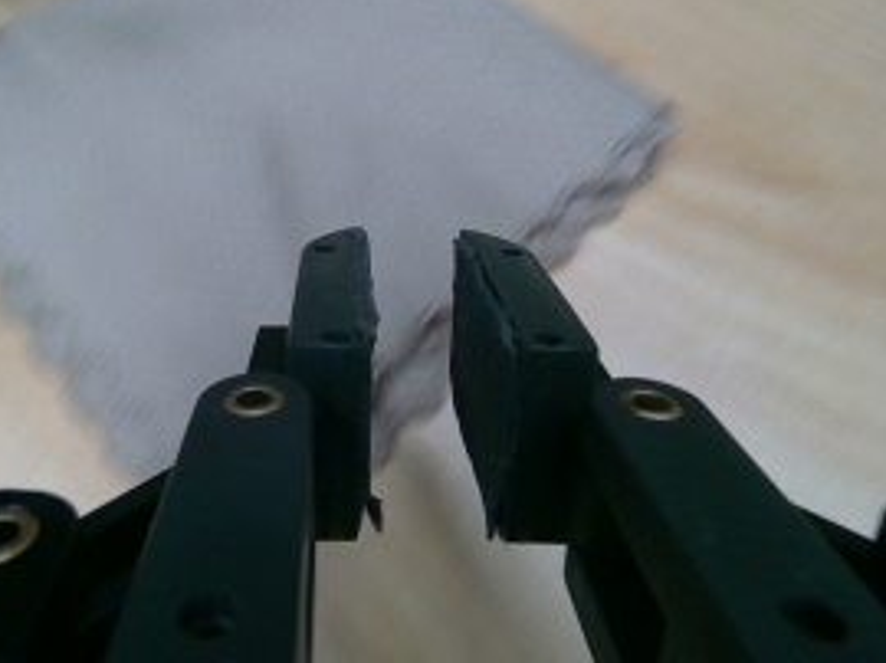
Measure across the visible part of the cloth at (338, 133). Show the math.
True size ≈ 14.0 cm
Edge pixels: (40, 354), (515, 3)
Size in the image = √((515 − 40)² + (354 − 3)²) = 591 px
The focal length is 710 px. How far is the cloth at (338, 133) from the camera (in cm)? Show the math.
Depth = focal length × true size / size in the image = 710 × 14.0 / 591 = 16.8 cm
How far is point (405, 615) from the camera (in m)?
0.114
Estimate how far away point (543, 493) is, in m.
0.076
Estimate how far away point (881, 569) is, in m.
0.057
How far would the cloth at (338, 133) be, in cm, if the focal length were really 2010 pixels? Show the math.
Depth = focal length × true size / size in the image = 2010 × 14.0 / 591 = 47.6 cm
